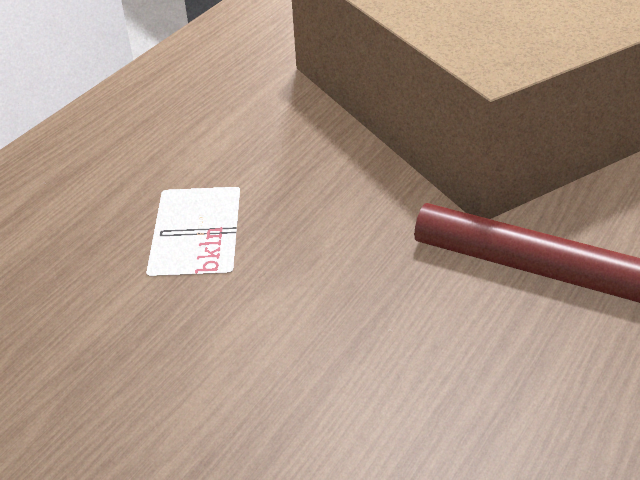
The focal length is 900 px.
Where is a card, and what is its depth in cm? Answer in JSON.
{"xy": [195, 232], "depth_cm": 58.6}
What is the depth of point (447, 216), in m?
0.548
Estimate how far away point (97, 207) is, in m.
0.611
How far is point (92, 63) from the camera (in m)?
2.112
